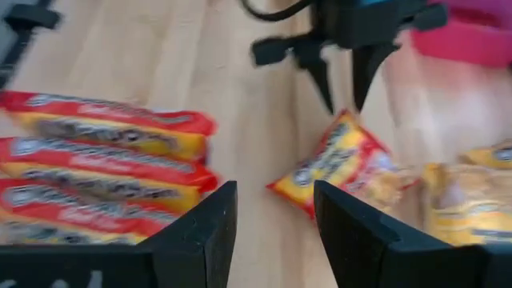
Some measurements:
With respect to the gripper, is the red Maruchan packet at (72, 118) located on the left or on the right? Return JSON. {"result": "left"}
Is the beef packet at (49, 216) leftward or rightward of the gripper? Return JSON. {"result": "left"}
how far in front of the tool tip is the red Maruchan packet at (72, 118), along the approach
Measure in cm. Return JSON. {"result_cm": 6.7}
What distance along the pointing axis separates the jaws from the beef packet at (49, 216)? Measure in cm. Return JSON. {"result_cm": 2.6}
